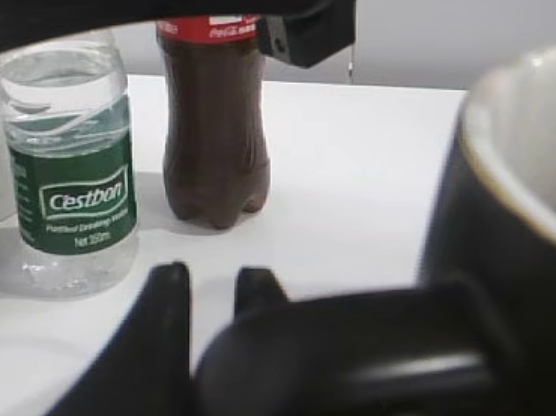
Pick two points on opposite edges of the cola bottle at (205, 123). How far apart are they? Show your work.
Real span ~ 5.2 cm
Edge pixels: (168, 125), (261, 121)
Span in the image = sqrt((261 - 168)**2 + (125 - 121)**2) = 93 px
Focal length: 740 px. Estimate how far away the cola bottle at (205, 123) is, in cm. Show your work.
Depth = focal length * real span / span in the image = 740 * 5.2 / 93 = 41.4 cm
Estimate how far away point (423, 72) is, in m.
0.622
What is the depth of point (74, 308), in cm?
35.7
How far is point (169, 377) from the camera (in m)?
0.084
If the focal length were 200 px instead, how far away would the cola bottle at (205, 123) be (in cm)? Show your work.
Depth = focal length * real span / span in the image = 200 * 5.2 / 93 = 11.2 cm
